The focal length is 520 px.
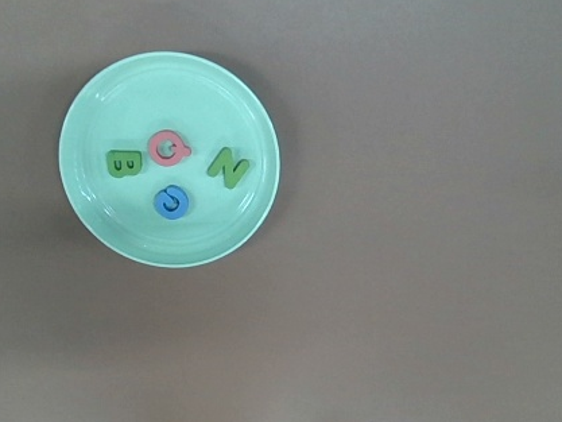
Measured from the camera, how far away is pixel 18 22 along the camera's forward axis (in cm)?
44.4

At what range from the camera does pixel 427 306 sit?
56.9 centimetres

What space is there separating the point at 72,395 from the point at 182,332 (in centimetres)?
15.6

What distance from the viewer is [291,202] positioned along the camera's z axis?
518mm

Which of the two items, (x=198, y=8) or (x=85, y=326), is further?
(x=85, y=326)

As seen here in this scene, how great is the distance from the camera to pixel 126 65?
1.446 ft

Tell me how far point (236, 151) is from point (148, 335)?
8.83 inches

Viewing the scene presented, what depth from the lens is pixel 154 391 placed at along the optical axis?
1.897 feet

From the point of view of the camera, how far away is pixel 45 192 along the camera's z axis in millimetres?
493

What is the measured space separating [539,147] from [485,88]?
0.083 meters

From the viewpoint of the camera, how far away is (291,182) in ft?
1.676

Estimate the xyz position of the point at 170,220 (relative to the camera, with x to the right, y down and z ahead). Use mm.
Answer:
(-108, 10, 505)

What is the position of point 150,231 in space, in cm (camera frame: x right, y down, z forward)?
(-12.9, 2.0, 50.8)

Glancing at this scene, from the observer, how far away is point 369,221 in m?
0.530

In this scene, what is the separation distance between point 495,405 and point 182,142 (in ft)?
1.563

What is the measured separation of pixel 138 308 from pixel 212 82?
24.6 cm

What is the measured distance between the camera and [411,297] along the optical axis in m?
0.562

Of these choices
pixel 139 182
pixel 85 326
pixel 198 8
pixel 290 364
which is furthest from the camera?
pixel 290 364

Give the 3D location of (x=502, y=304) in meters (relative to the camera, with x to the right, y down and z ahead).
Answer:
(0.240, 0.102, 0.575)

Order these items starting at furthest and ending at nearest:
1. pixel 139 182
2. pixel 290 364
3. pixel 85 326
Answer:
pixel 290 364
pixel 85 326
pixel 139 182

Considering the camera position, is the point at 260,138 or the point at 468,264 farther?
the point at 468,264

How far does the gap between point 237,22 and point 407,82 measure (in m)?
0.161

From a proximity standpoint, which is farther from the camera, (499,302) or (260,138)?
(499,302)
